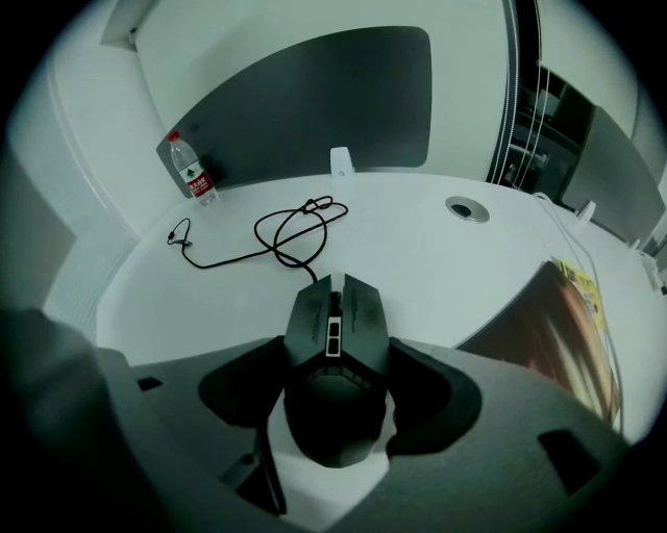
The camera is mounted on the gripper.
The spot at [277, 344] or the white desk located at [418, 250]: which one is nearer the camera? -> spot at [277, 344]
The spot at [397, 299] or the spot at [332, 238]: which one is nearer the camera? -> spot at [397, 299]
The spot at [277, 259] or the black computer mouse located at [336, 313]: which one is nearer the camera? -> black computer mouse located at [336, 313]
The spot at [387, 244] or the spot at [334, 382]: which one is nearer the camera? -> spot at [334, 382]
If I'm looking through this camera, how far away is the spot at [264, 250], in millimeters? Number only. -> 191
